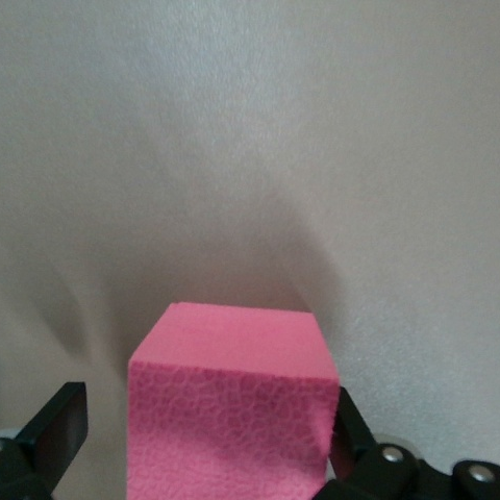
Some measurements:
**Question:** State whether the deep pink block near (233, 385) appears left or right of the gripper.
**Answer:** Right.

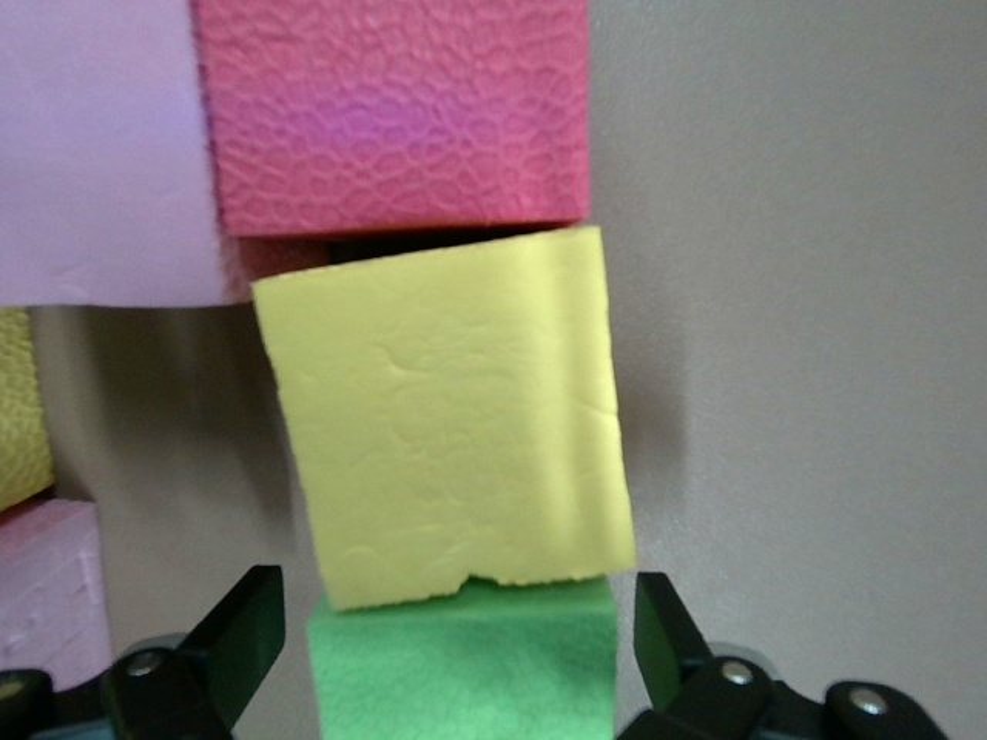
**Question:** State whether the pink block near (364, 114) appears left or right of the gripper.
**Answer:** Left.

